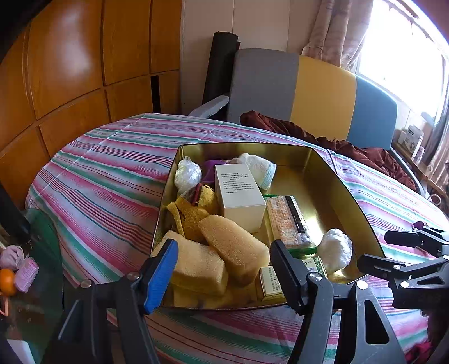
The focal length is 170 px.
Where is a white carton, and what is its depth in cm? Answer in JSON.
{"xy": [238, 193], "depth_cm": 20.7}
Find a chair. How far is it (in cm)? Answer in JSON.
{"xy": [323, 92], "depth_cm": 73.3}
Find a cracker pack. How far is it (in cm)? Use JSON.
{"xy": [289, 221], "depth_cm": 21.4}
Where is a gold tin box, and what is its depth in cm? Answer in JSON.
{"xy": [331, 174], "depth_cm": 26.5}
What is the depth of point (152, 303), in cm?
6.3
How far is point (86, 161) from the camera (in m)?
0.360
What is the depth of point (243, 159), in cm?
28.7
